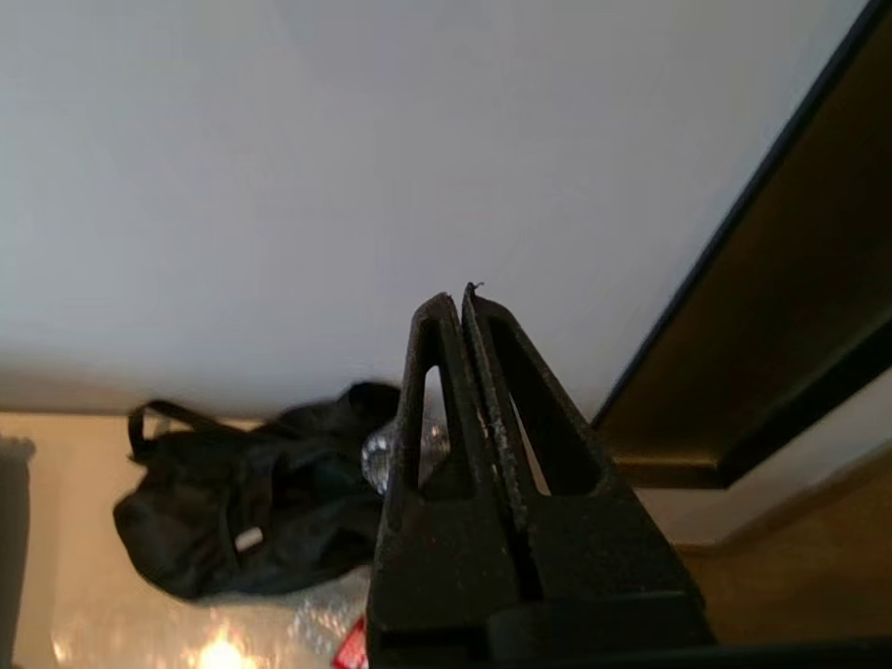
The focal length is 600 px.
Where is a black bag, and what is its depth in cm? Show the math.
Pixel: (247, 517)
Opposite edges: (254, 430), (268, 594)
Span in the image = √((268 − 254)² + (594 − 430)²) = 165 px
Actual span ≈ 21.8 cm
Distance from the camera = focal length × actual span ÷ span in the image = 600 × 21.8 ÷ 165 = 79.3 cm
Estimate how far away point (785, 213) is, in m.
0.603
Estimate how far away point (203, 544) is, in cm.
71.1
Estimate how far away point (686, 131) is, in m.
0.514
